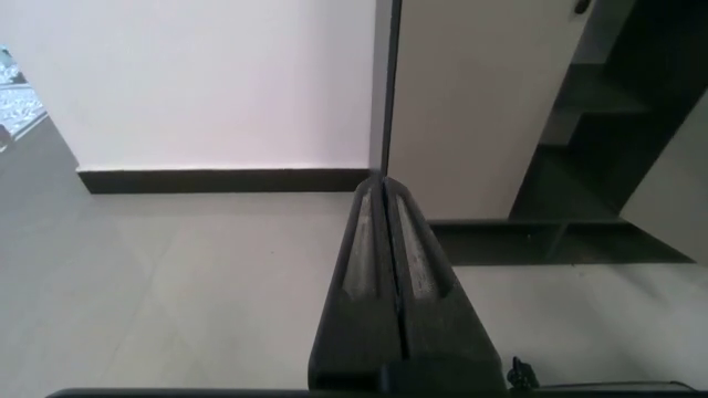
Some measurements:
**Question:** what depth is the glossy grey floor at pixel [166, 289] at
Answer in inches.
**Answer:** 21.6in

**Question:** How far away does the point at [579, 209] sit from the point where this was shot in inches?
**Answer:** 20.6in

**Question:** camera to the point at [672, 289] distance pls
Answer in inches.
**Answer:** 21.7in

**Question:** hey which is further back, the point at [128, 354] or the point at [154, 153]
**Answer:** The point at [154, 153]

